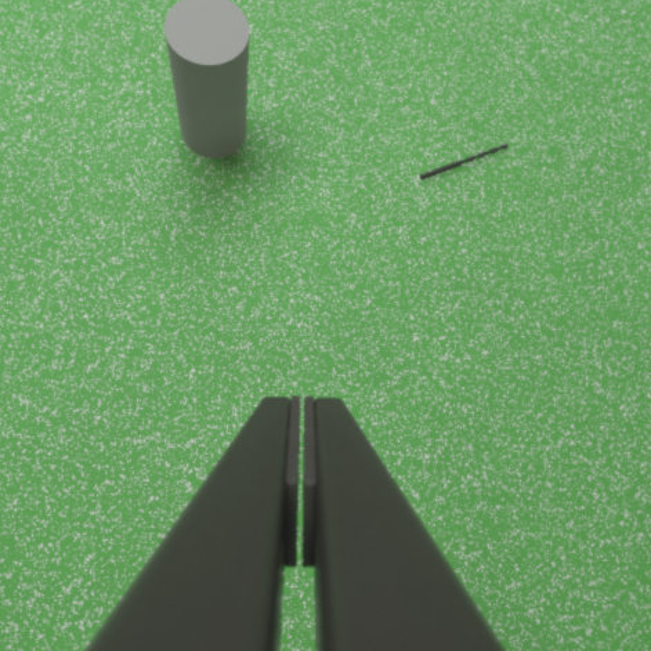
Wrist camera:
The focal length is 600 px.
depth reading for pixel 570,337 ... 33.6 cm
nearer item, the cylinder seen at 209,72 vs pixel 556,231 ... the cylinder seen at 209,72
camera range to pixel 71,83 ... 32.8 cm
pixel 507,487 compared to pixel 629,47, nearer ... pixel 507,487
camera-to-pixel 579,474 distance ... 31.8 cm
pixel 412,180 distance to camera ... 34.5 cm
